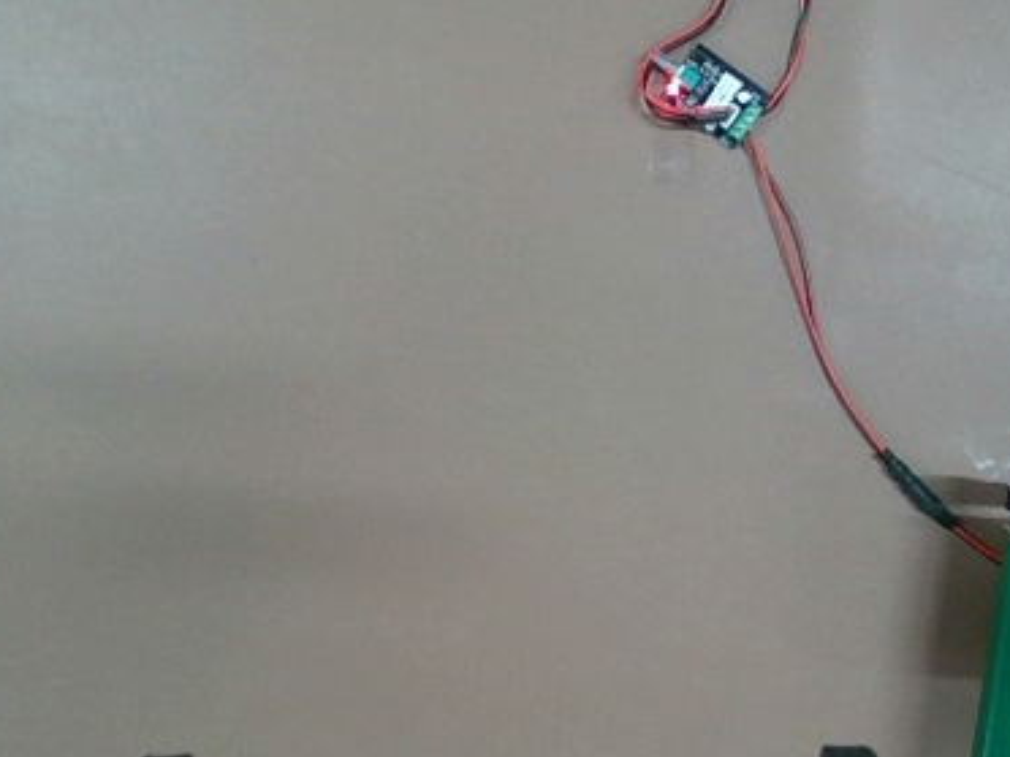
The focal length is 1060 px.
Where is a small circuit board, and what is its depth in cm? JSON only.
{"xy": [709, 82], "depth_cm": 55.9}
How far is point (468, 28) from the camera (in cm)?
56.4
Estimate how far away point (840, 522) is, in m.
0.597
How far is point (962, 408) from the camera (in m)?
0.590
